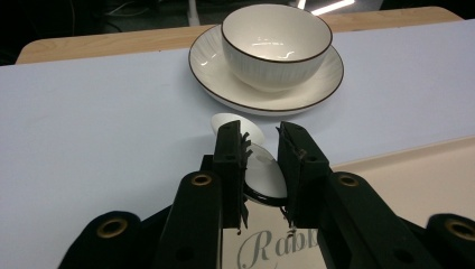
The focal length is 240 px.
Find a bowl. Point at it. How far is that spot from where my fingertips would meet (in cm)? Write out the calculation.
Where the fingertips would meet: at (258, 150), depth: about 11.4 cm
Bowl: at (278, 38), depth: about 29.6 cm
Forward = object depth - fingertip depth = 29.6 - 11.4 = 18.2 cm
Right of the fingertips: about 4.0 cm
Down from the fingertips: about -12.5 cm
Straight-line distance = sqrt(forward^2 + right^2 + down^2) = sqrt(18.2^2 + 4.0^2 + (-12.5)^2) = 22.4 cm
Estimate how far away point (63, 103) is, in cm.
27.0
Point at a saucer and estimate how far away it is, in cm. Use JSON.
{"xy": [238, 93], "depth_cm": 28.2}
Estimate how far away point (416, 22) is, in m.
0.469
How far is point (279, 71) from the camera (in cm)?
22.2
